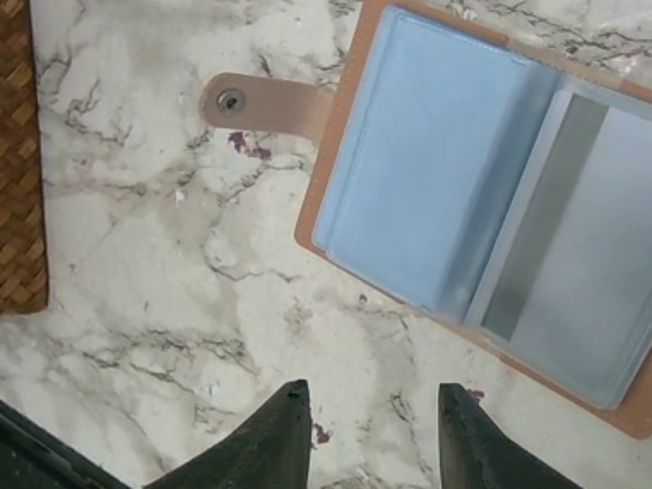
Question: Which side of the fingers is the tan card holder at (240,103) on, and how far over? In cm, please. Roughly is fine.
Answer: Left: 5 cm.

